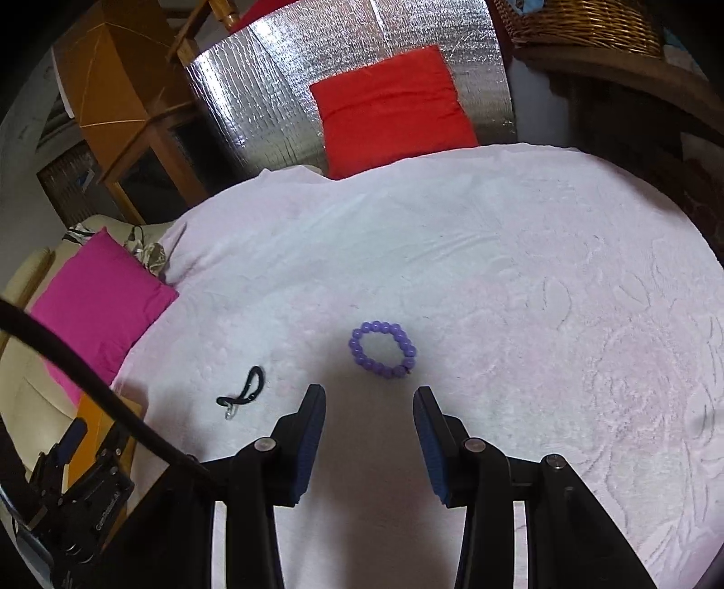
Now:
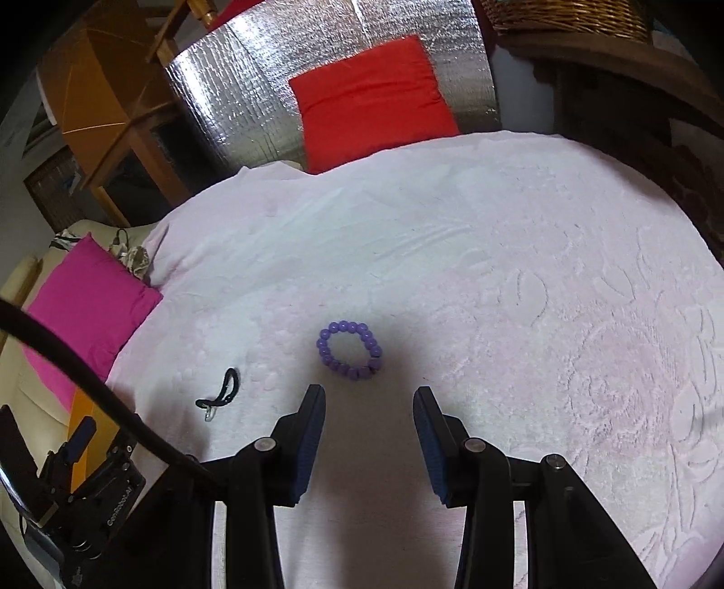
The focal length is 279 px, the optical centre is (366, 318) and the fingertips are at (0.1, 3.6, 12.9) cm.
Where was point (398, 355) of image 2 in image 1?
[432, 355]
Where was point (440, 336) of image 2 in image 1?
[472, 338]
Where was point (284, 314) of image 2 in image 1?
[313, 314]
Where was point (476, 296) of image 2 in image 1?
[505, 300]
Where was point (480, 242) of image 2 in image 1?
[506, 249]
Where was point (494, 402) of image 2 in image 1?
[525, 400]
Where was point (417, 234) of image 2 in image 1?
[445, 240]
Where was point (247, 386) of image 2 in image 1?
[273, 384]
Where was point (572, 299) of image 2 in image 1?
[594, 306]
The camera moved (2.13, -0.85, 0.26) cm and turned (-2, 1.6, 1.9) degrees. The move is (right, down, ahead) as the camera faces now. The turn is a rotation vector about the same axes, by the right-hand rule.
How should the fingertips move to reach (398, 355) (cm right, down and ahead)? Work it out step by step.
Same point in image 1: (432, 355)
Lens distortion: small
Corrected for the turn = (432, 355) rotated by (2, -1.6, -1.9) degrees = (425, 343)
Disparity in x = 425 - 398 = 27 px
Pixels from centre = 425 - 366 = 59 px
Depth = (focal length · move right - pixels from centre · move ahead) / disparity = (279 · 2.13 - 59 · 0.26) / 27 = (594.27 - 15.34) / 27 = 578.93 / 27 = 21.4 cm
Right of the camera = (x - centre x) · depth / focal length = (398 - 366) · 21.4 / 279 = 2.5 cm
Down from the camera = (y - centre y) · depth / focal length = (355 - 318) · 21.4 / 279 = 2.8 cm
Offset = (right, down, depth) - fingertips = (2.5, 2.8, 21.4) - (0.1, 3.6, 12.9) = (2.4, -0.8, 8.5) cm
Would the fingertips close on that exact spot? no
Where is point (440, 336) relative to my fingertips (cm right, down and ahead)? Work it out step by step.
Same point in image 1: (472, 338)
Lens distortion: too large to triangulate
Depth ≈ 20.8 cm
Right of the camera = (x - centre x) · depth / focal length = (440 - 366) · 20.8 / 279 = 5.5 cm
Down from the camera = (y - centre y) · depth / focal length = (336 - 318) · 20.8 / 279 = 1.3 cm
Offset = (right, down, depth) - fingertips = (5.5, 1.3, 20.8) - (0.1, 3.6, 12.9) = (5.4, -2.3, 7.9) cm
Would the fingertips close on that exact spot? no
